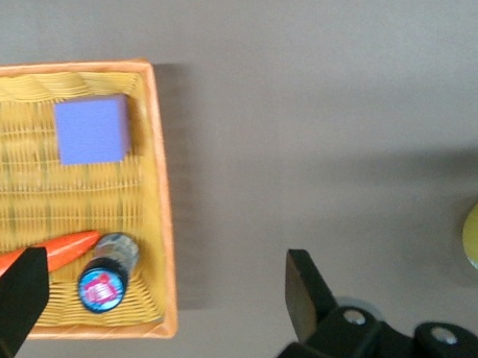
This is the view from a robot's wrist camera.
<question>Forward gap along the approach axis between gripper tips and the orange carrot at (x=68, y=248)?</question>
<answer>Around 270 mm.</answer>
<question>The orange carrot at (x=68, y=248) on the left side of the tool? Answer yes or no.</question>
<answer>Yes.</answer>
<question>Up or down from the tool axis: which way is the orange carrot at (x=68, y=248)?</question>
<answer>Down.</answer>
